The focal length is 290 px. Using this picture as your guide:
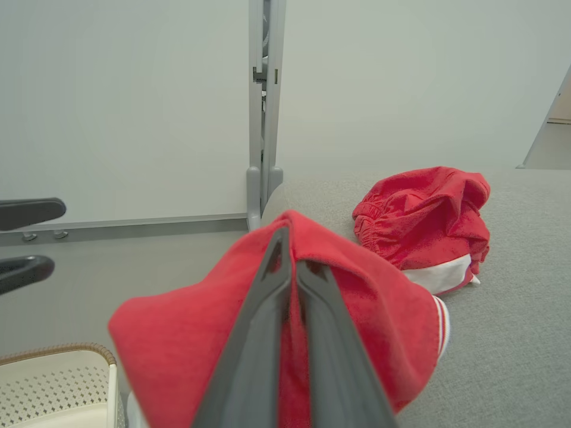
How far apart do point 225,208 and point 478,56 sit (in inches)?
33.59

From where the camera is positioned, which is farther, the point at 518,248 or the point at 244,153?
the point at 244,153

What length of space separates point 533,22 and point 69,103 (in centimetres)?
124.4

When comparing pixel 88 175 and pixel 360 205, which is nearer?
pixel 360 205

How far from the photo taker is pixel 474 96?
34.26 inches

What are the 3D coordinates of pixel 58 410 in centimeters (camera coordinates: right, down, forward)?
(-36.7, 31.8, 45.1)

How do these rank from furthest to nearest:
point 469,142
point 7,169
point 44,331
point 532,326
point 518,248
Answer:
point 469,142 > point 7,169 > point 44,331 > point 518,248 > point 532,326

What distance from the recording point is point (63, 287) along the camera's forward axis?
719 mm

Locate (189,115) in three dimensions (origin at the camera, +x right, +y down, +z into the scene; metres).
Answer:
(-0.246, -0.254, 0.741)

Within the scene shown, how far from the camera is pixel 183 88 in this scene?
70.6 cm

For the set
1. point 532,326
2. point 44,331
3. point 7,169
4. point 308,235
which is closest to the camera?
point 308,235

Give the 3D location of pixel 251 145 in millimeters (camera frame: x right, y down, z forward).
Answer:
(-96, -193, 817)

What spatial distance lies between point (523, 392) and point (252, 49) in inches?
30.13

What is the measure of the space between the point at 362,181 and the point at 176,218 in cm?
59.7

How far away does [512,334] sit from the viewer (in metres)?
0.265

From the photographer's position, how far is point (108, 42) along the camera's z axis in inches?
24.58

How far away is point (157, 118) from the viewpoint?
728 millimetres

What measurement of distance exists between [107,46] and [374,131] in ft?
2.337

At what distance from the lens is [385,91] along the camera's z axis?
2.661ft

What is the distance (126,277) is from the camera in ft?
2.490

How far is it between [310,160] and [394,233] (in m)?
0.622

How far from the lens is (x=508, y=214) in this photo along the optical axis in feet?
1.429

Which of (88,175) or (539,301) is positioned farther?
(88,175)
